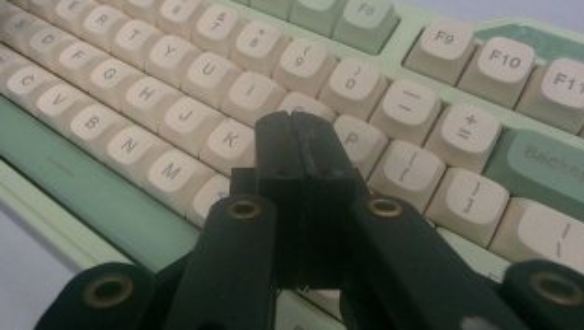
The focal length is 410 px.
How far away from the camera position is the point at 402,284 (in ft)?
0.179

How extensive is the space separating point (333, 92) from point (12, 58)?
128mm

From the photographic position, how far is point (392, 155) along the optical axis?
122 millimetres

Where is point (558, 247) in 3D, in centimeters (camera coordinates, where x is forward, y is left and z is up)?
(10.8, -6.7, -2.1)

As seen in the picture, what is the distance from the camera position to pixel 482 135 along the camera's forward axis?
120 mm

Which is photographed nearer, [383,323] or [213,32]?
[383,323]

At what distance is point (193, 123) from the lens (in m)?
0.132

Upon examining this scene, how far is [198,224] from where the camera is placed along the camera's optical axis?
121 millimetres

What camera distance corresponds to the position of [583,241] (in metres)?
0.108

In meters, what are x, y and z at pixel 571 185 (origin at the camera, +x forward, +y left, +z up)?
(0.112, -0.073, -0.005)

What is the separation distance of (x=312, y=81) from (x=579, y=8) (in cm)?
13.9

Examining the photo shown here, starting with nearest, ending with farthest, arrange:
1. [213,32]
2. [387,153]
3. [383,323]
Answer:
1. [383,323]
2. [387,153]
3. [213,32]

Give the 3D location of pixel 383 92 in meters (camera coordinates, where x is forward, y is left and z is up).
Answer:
(0.134, -0.030, 0.024)

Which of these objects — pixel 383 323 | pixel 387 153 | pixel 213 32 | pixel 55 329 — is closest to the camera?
pixel 55 329

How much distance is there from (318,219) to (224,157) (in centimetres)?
5.8

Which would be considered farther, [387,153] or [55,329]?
[387,153]

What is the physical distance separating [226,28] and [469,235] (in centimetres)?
10.4

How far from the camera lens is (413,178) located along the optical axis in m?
0.119

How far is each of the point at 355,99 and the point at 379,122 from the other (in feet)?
0.034

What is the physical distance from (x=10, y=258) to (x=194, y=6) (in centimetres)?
11.8

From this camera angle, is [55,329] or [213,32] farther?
[213,32]

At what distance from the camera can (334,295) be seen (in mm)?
108

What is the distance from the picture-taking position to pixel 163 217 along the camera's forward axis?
0.122 metres
